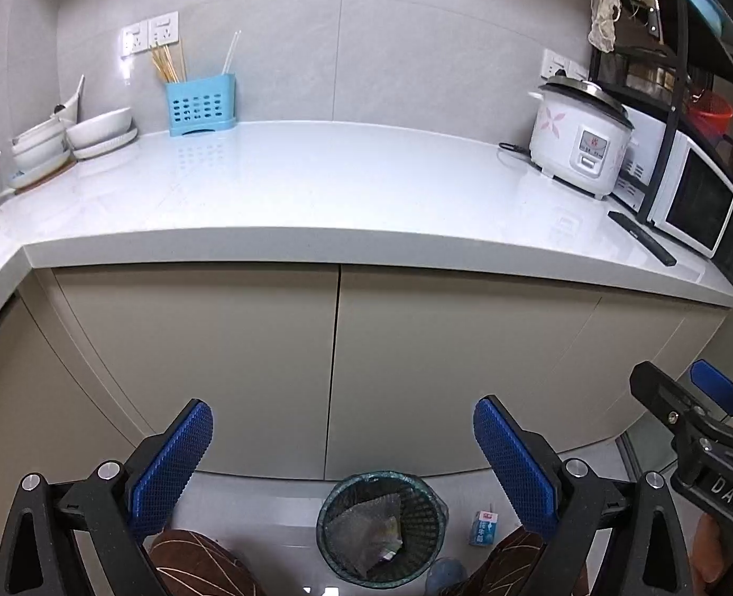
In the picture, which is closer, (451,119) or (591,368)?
(591,368)

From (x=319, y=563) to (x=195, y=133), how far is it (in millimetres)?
1129

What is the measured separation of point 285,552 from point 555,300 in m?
0.880

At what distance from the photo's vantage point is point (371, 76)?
63.1 cm

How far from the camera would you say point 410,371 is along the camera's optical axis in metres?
0.459

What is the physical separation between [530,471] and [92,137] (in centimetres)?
86.0

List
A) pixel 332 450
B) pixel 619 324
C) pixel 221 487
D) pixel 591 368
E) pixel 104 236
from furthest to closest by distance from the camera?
1. pixel 221 487
2. pixel 332 450
3. pixel 591 368
4. pixel 619 324
5. pixel 104 236

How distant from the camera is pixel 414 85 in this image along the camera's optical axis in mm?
649

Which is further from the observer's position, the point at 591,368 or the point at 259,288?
the point at 591,368

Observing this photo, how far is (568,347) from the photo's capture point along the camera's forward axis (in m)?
0.456

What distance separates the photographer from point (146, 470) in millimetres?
59

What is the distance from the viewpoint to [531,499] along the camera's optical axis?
64 millimetres

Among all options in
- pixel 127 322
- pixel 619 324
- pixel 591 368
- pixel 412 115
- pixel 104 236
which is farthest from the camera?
pixel 412 115

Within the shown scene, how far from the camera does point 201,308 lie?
346 mm

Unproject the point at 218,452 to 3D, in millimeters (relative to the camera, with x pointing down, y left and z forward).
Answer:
(353, 334, 628)

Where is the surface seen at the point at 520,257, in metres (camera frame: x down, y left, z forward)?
(-0.044, -0.165, 0.320)

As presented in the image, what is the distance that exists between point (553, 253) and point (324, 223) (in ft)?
0.819

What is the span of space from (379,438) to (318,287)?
38.8 centimetres

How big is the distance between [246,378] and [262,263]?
0.211 m

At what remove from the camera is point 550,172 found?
23.48 inches

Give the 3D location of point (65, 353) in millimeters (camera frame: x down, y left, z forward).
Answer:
(80, 469, 341)

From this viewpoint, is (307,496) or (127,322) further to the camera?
(307,496)

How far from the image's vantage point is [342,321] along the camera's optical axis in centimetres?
38.2
